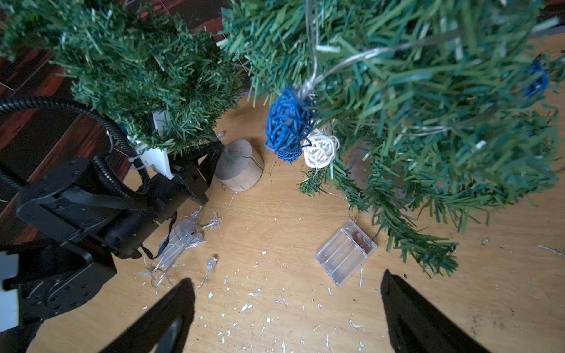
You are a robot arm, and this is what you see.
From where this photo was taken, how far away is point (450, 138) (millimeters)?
Approximately 101mm.

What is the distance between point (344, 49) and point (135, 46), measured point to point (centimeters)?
Approximately 21.7cm.

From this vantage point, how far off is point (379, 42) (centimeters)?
Approximately 7.9cm.

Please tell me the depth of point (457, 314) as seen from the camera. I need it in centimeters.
Approximately 22.8cm.

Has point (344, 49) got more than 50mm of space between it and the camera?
Yes.

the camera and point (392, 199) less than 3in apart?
No.

